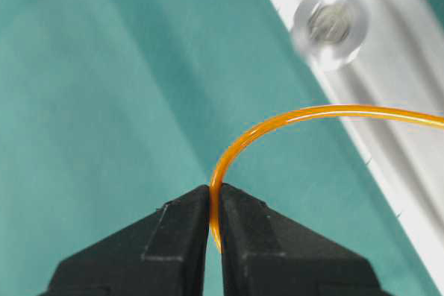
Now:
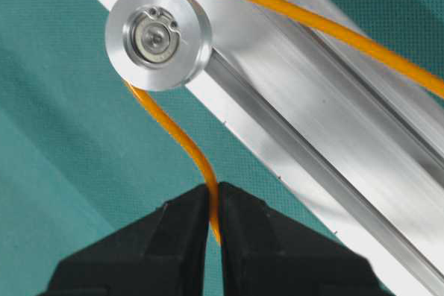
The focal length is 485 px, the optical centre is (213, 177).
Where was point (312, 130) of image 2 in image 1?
[405, 134]
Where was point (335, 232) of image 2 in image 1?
[398, 215]
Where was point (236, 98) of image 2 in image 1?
[355, 93]
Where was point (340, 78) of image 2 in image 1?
[439, 101]
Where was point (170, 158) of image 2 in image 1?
[274, 130]
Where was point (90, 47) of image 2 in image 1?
[239, 27]
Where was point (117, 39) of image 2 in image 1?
[303, 20]
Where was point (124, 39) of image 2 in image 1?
[308, 21]
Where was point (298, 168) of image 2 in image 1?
[385, 160]
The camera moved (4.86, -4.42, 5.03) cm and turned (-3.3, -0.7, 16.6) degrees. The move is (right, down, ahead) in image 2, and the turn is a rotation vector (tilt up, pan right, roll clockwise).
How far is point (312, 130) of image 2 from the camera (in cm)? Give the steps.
Match in image 1: (405, 134)
Lens distortion: small
Corrected for the turn = (405, 134) rotated by (3.3, 0.7, -16.6) degrees = (389, 51)
Parallax in y = 51 − 130 = -79 px
Pixels from centre = 51 − 177 = -126 px
Depth = (focal length × move down − pixels from centre × move ahead) ÷ parallax = (485 × (-4.42) − (-126) × 5.03) ÷ (-79) = (-2143.7 − (-633.78)) ÷ (-79) = -1509.92 ÷ (-79) = 19.1 cm
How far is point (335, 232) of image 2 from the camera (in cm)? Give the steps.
Match in image 1: (398, 215)
Lens distortion: small
Corrected for the turn = (398, 215) rotated by (3.3, 0.7, -16.6) degrees = (404, 132)
Parallax in y = 132 − 232 = -100 px
Pixels from centre = 132 − 177 = -45 px
Depth = (focal length × move down − pixels from centre × move ahead) ÷ parallax = (485 × (-4.42) − (-45) × 5.03) ÷ (-100) = (-2143.7 − (-226.35)) ÷ (-100) = -1917.35 ÷ (-100) = 19.2 cm
